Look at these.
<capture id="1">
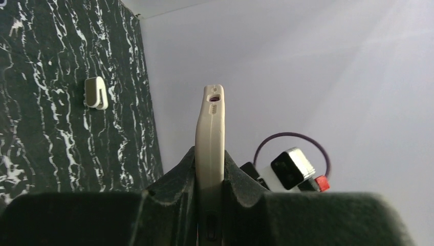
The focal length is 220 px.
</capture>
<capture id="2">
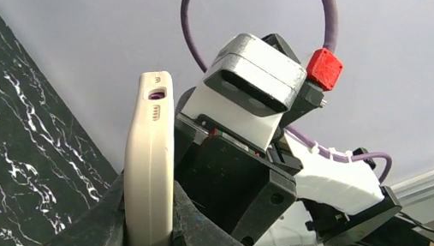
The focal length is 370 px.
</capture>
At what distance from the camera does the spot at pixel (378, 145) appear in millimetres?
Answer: 820 mm
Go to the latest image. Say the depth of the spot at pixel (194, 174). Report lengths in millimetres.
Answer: 229 mm
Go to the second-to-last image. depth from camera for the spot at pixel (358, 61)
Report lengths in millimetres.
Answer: 692 mm
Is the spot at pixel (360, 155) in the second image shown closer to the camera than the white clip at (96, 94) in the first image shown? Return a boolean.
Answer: false
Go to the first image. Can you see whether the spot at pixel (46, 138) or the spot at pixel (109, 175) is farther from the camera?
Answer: the spot at pixel (109, 175)
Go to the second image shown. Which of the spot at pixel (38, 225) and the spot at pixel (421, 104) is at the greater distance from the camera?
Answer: the spot at pixel (421, 104)
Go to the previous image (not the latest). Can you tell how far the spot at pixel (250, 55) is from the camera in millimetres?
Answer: 756 mm
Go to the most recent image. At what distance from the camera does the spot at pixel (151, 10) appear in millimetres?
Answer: 705 mm
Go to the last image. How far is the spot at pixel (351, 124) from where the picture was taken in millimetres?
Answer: 801 mm
